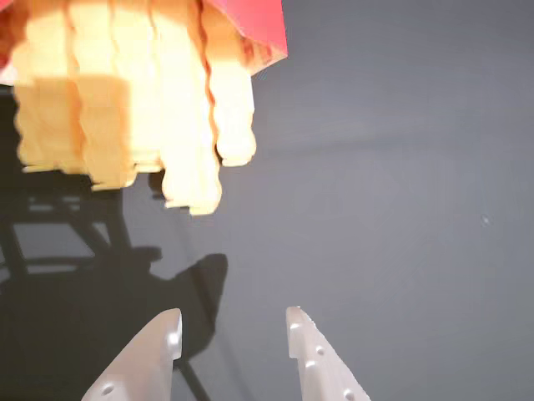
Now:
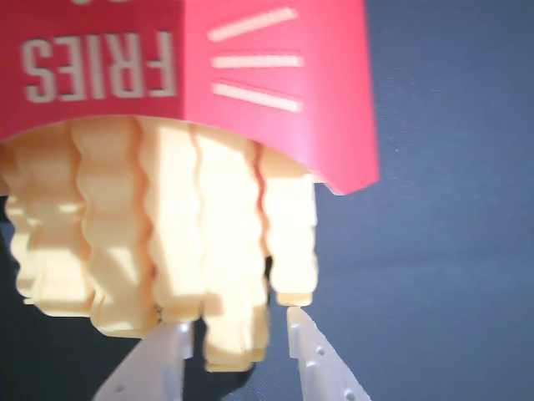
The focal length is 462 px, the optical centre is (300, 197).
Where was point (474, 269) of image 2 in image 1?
[401, 156]
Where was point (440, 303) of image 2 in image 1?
[371, 187]
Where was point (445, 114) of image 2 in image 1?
[362, 25]
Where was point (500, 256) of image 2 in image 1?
[425, 146]
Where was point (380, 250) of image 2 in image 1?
[312, 135]
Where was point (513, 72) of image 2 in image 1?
out of view
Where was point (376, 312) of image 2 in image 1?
[312, 192]
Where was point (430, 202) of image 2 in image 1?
[354, 95]
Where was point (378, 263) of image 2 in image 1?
[310, 147]
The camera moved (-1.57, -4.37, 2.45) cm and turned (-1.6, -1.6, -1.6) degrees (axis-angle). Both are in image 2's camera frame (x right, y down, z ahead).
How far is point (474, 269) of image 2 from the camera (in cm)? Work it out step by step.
In image 1: (401, 156)
Lens distortion: too large to triangulate
Depth ≈ 14.4 cm
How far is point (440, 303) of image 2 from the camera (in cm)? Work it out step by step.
In image 1: (371, 187)
Lens distortion: too large to triangulate
Depth ≈ 14.5 cm
